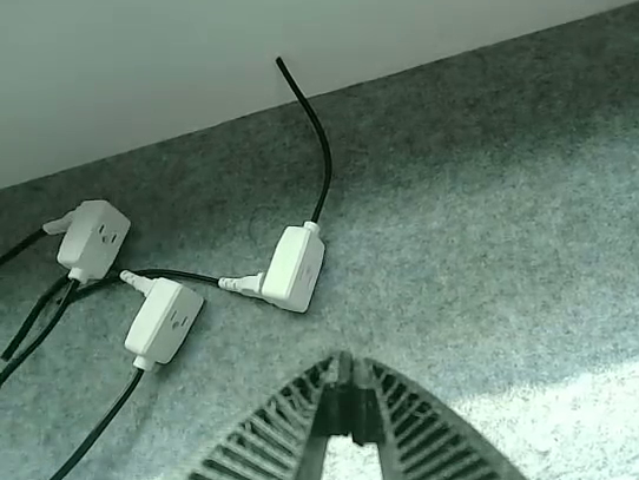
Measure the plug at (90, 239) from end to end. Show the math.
Physical size ≈ 5.6 cm
Endpoints: (72, 277), (108, 203)
Size in pixels = √((108 − 72)² + (277 − 203)²) = 82 px
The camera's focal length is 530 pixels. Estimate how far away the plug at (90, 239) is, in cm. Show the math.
Depth = focal length × physical size / size in pixels = 530 × 5.6 / 82 = 36.2 cm
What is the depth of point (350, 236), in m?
0.359
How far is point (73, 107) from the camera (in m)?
0.374
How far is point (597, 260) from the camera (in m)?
0.326
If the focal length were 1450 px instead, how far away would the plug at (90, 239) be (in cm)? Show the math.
Depth = focal length × physical size / size in pixels = 1450 × 5.6 / 82 = 99.0 cm
